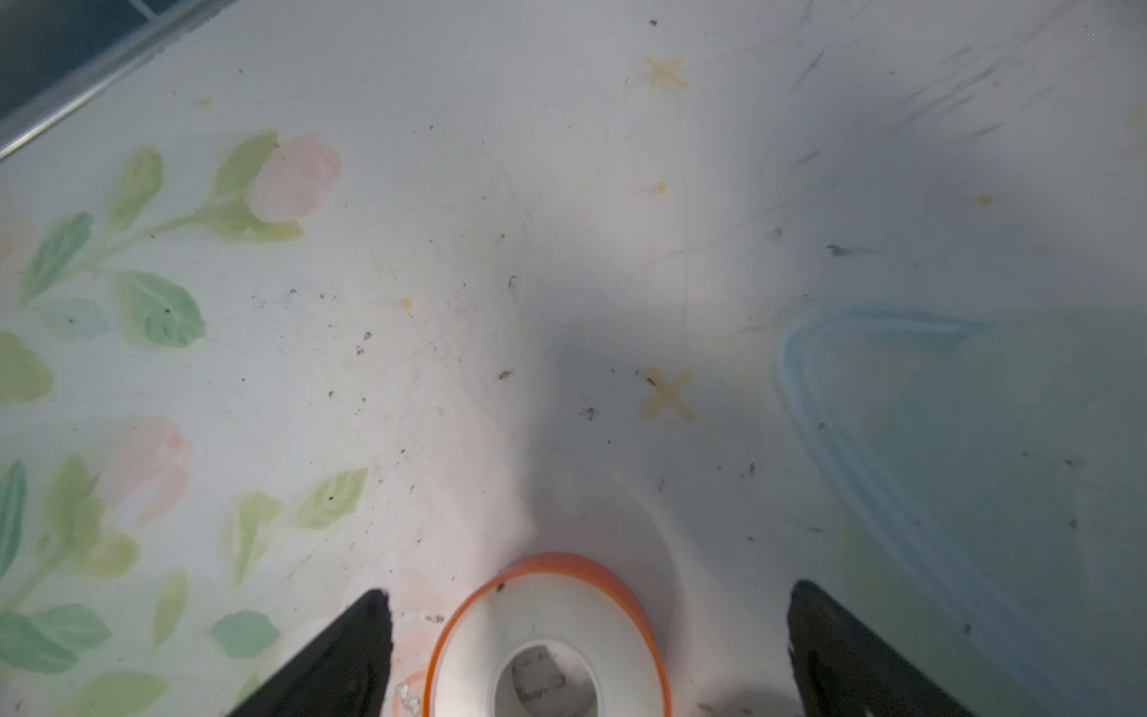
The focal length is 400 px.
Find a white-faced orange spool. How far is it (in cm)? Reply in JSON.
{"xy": [555, 598], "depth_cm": 12.8}
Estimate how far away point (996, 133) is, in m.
0.167
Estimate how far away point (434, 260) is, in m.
0.179
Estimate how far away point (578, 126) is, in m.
0.186
